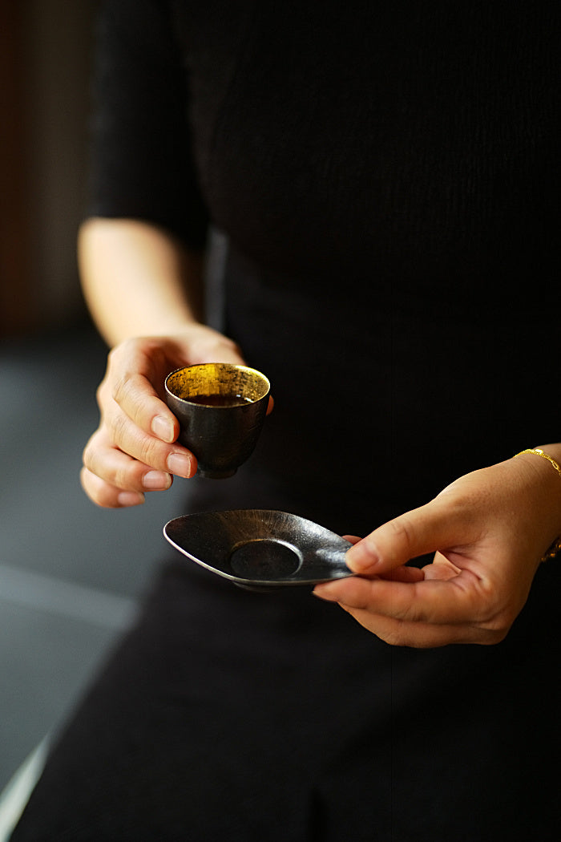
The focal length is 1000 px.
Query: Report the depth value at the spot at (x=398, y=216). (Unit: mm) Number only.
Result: 576
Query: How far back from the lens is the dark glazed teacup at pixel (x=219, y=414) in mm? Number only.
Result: 509
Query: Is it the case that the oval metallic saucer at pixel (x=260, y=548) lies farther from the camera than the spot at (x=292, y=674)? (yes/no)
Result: no
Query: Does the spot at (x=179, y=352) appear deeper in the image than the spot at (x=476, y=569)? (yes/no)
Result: yes
